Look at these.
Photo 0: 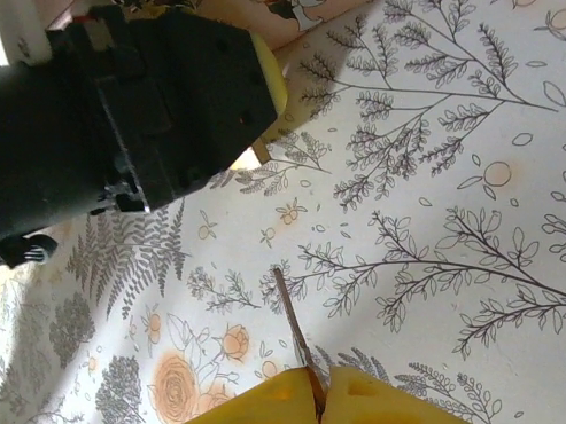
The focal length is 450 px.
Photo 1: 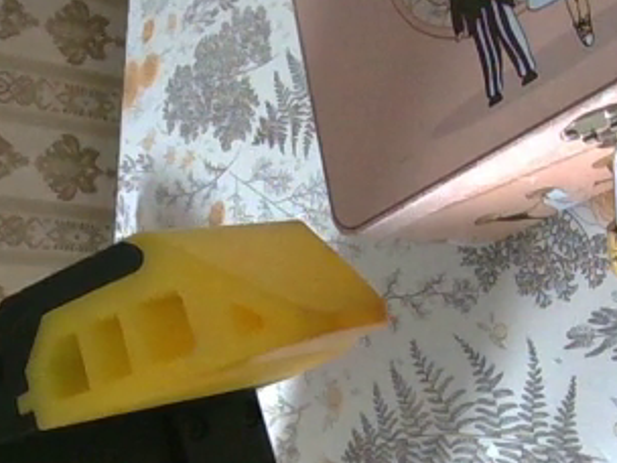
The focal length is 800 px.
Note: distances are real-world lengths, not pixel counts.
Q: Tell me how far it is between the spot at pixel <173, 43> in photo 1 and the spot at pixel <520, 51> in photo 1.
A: ~44.1 centimeters
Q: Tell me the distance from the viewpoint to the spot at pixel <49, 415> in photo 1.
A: Maybe 13.3 centimeters.
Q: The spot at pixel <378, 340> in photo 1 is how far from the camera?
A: Its depth is about 45.9 centimeters.
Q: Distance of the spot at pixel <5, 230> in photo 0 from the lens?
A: 14.3 centimeters from the camera.
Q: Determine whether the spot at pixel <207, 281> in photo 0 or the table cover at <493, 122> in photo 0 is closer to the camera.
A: It looks like the table cover at <493, 122> in photo 0 is nearer.
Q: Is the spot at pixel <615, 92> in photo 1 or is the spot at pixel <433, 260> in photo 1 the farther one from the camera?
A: My answer is the spot at pixel <433, 260> in photo 1.
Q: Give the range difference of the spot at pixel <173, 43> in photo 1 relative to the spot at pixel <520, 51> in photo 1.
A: Close to 38.6 centimeters.
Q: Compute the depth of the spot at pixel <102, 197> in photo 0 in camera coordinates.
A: Approximately 16.2 centimeters.
